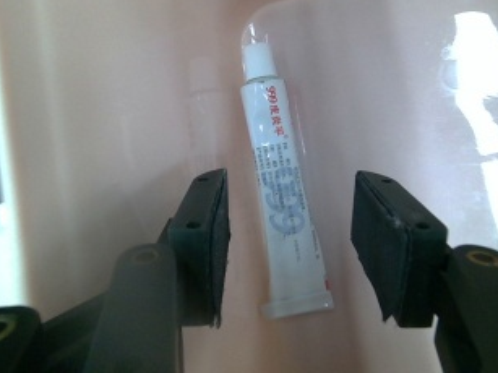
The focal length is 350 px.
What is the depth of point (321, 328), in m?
0.178
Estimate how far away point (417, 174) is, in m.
0.163
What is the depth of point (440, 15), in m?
0.155
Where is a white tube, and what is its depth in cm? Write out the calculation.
Position in the image: (286, 210)
Edges: (245, 29), (300, 313)
Span in the image = √((300 − 245)² + (313 − 29)²) = 289 px
Real span ≈ 14.3 cm
Distance from the camera = focal length × real span ÷ span in the image = 350 × 14.3 ÷ 289 = 17.3 cm
